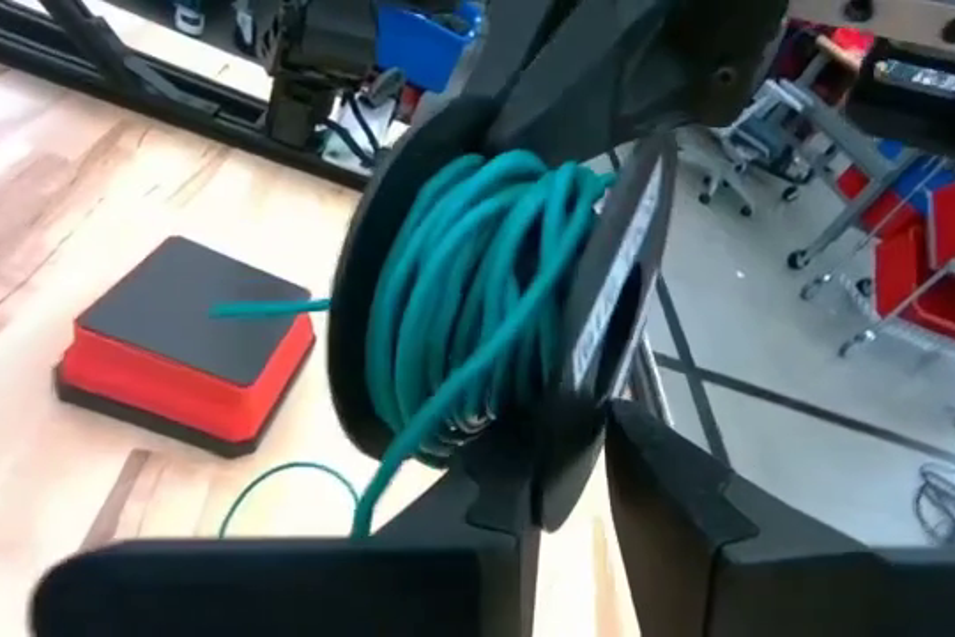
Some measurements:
Lining my fingers up with the black two-flanged spool takes a sideways move of 4 mm right.
The camera sees the black two-flanged spool at a depth of 86 mm.
